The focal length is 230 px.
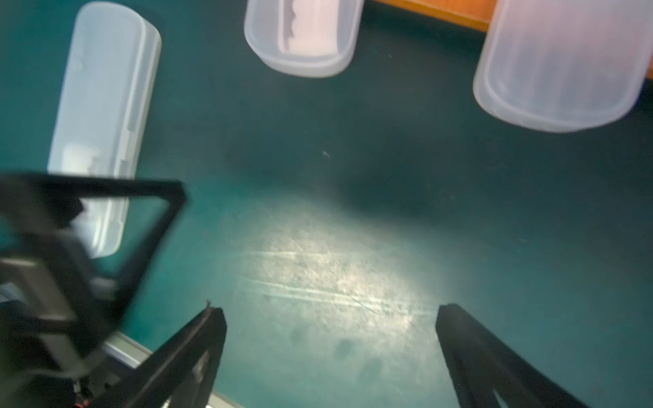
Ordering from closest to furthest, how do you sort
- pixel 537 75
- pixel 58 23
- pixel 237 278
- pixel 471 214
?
1. pixel 537 75
2. pixel 471 214
3. pixel 237 278
4. pixel 58 23

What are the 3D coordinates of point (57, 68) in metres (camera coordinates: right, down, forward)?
(-0.270, -0.122, 0.229)

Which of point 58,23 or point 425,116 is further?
point 58,23

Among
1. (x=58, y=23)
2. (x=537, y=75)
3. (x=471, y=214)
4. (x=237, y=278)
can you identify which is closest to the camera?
(x=537, y=75)

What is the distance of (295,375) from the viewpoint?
195 millimetres

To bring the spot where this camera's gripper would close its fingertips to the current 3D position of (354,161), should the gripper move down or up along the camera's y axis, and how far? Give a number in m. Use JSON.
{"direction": "up", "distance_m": 0.079}

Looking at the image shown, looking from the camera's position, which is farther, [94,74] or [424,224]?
[94,74]

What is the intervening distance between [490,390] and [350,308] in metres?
0.123

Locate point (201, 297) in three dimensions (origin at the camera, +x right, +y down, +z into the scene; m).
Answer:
(-0.112, 0.083, 0.207)

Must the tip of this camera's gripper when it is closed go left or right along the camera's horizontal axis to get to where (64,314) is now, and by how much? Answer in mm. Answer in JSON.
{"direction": "left", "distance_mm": 97}

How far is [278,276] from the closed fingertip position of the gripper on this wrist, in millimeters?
111

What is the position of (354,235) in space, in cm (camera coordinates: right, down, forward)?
(2.3, 2.7, 18.4)

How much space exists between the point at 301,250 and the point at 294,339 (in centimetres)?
7.1

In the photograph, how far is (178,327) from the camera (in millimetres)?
212

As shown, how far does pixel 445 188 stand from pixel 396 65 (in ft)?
0.315

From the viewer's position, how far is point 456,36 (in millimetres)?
170

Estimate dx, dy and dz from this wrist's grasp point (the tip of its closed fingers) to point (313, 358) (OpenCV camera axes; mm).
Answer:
(-15, 73, 97)

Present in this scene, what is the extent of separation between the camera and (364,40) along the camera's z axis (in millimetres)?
180

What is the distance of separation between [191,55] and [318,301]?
0.751 ft

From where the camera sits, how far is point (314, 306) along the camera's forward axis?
0.625 feet

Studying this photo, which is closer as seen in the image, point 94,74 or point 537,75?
point 537,75

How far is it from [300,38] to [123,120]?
0.567ft

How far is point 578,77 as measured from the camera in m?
0.125

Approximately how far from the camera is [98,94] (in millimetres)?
204

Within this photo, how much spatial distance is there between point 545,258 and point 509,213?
38mm

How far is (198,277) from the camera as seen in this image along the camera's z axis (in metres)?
0.207

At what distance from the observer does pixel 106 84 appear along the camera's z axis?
0.669 ft
